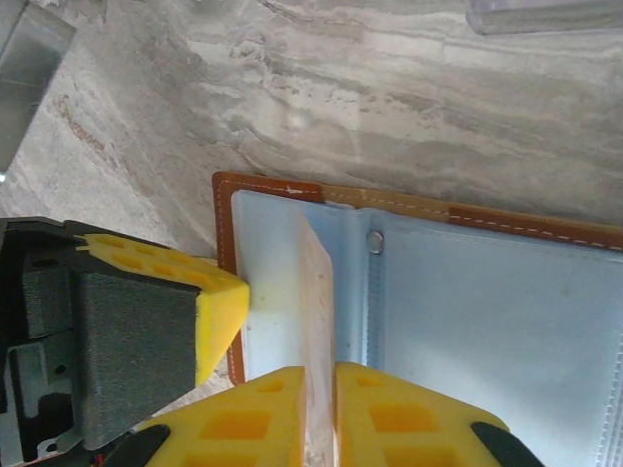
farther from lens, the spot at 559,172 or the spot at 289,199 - the spot at 289,199
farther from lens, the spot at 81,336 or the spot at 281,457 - the spot at 81,336
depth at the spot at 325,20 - 11.8 cm
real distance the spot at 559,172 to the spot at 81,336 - 12.9 cm
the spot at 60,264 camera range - 10.7 cm
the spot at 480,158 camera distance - 9.8 cm
